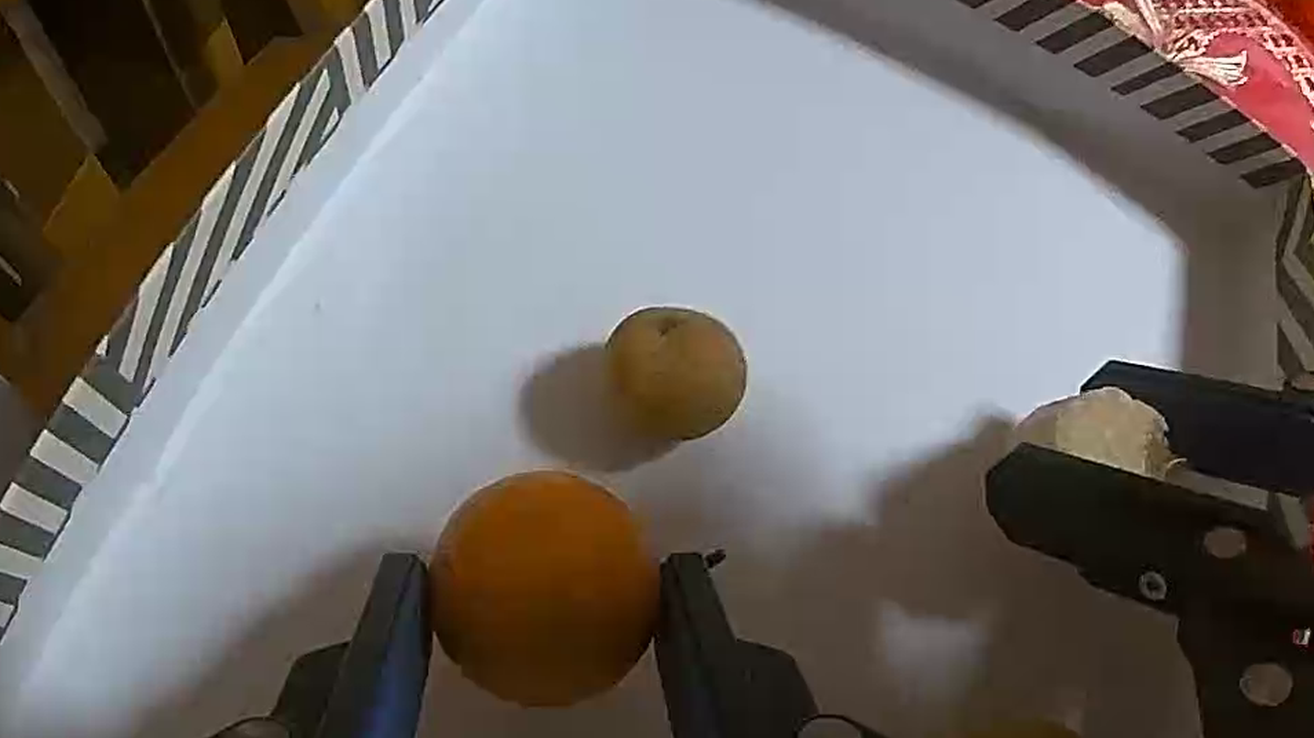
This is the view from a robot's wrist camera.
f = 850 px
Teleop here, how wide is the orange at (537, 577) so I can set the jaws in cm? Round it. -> 3 centimetres
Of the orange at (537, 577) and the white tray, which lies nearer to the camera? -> The orange
